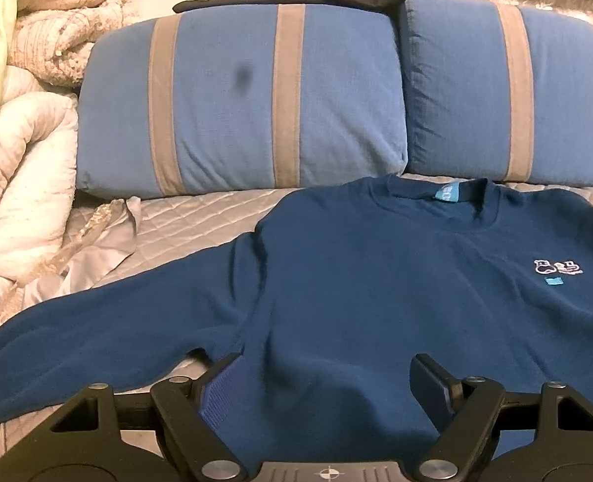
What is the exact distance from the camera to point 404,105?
1.841 feet

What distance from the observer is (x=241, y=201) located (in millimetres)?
591

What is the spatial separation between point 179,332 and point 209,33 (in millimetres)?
476

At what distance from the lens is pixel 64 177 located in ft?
1.673

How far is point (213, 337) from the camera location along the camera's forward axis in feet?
0.972

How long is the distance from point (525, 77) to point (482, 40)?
9.3 cm

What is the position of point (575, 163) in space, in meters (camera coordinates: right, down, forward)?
(0.480, -0.151, 0.496)

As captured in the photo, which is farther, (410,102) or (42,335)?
(410,102)

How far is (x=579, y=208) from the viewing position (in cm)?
37.9

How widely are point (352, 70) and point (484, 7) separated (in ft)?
0.895

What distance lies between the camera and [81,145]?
0.552 meters

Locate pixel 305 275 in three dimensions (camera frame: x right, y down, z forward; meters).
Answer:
(0.009, 0.034, 0.368)

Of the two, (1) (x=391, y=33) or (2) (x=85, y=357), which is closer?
(2) (x=85, y=357)

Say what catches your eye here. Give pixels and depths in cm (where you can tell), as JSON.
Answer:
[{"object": "small white logo", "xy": [557, 267], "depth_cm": 34.5}, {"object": "light blue label", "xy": [446, 192], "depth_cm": 48.9}, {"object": "quilted bed", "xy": [194, 214], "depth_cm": 57.4}, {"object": "white comforter", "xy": [11, 204]}, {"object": "dark blue sweatshirt", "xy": [382, 293], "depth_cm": 33.3}]

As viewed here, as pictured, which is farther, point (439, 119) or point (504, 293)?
point (439, 119)

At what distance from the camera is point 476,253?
0.376 meters

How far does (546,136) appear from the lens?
0.496 meters

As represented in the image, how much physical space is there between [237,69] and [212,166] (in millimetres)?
163
